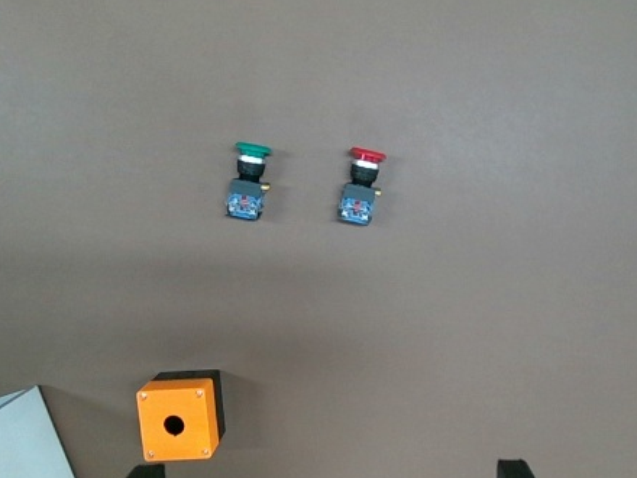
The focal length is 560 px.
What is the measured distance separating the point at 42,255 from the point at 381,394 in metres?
0.412

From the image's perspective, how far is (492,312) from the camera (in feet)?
2.009

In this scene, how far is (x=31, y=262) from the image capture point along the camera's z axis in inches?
25.76

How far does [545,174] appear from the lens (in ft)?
1.945

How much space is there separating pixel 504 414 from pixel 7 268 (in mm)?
588

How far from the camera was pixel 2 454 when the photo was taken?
0.569 m

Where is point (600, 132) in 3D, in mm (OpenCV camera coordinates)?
(304, -115, 583)

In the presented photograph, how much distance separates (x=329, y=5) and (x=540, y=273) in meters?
0.367

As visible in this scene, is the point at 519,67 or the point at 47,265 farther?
the point at 47,265

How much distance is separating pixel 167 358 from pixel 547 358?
0.435m

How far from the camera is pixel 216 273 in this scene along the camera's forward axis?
2.089ft

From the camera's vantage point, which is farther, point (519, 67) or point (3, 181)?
point (3, 181)

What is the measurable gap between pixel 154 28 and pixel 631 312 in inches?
23.88

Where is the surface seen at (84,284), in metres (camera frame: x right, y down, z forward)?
(-0.261, 0.052, 0.651)

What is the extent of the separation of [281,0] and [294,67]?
6.8 cm

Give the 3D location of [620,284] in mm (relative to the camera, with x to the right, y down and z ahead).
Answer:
(338, 51, 596)

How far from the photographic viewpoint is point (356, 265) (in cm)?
62.1

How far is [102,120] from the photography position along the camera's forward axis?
0.631 m

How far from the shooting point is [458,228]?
0.607 metres

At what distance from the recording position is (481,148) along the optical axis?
0.597 metres
